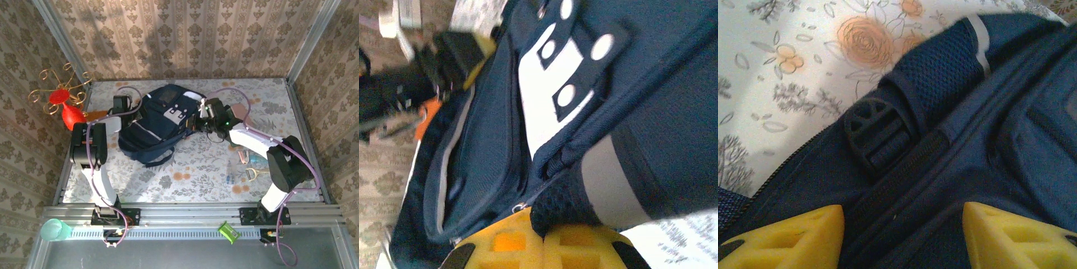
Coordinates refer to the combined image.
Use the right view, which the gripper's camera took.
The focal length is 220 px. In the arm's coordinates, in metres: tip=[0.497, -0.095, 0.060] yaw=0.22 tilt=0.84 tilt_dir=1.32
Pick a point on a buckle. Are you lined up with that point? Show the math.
Buckle: pixel (878, 137)
Where the gripper would land if lowered vertically: (901, 214)
Gap right in the image ≈ -0.008 m
Gap up in the image ≈ 0.036 m
Image right, in the arm's axes = (cos(yaw), sin(yaw)) = (cos(0.22), sin(0.22)) = (0.976, 0.218)
Image up, in the arm's axes = (-sin(yaw), cos(yaw)) = (-0.218, 0.976)
Move = gap right × image right + gap up × image up = -0.008 × (0.976, 0.218) + 0.036 × (-0.218, 0.976) = (-0.016, 0.033) m
Target = tip + move = (0.497, -0.095) + (-0.016, 0.033) = (0.481, -0.062) m
Distance to move = √((-0.016)² + 0.033²) = 0.037 m
Lined up (within 0.02 m)? 0.037 ≥ 0.02, so no
